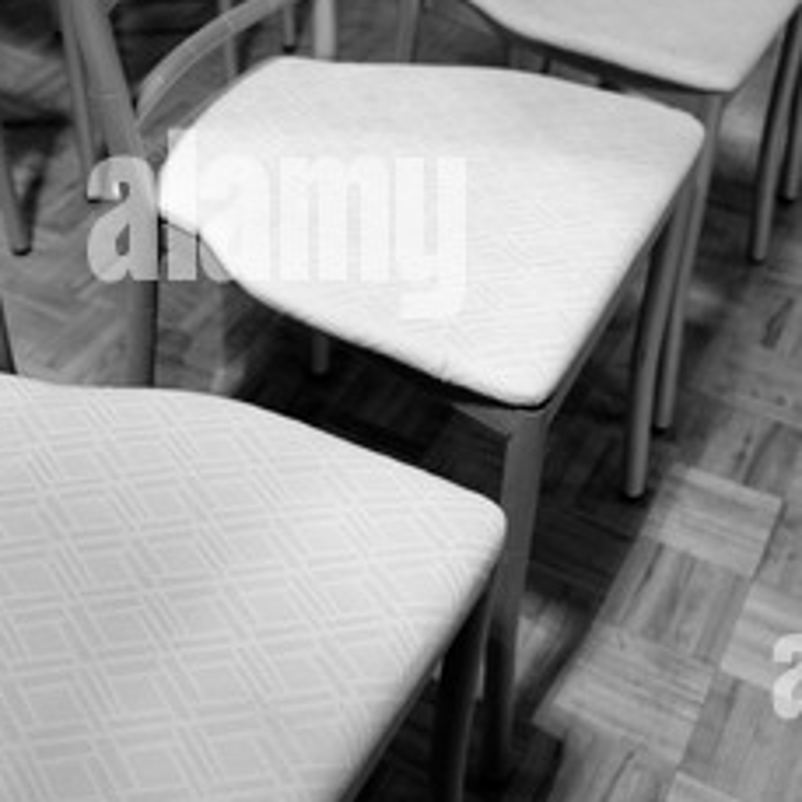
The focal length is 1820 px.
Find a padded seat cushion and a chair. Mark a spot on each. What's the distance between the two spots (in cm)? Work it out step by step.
Padded seat cushion: pixel (415, 222), depth ≈ 136.1 cm
Chair: pixel (337, 113), depth ≈ 149.2 cm
Offset in the image plane ≈ 10.6 cm
Depth offset = 149.2 - 136.1 = 13.1 cm
Total distance = √(offset in the image plane² + depth offset²) = √(10.6² + 13.1²) = 16.9 cm
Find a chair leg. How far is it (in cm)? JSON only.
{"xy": [513, 586], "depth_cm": 133.0}
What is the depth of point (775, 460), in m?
1.744
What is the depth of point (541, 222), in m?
1.348
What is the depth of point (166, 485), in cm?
115.0
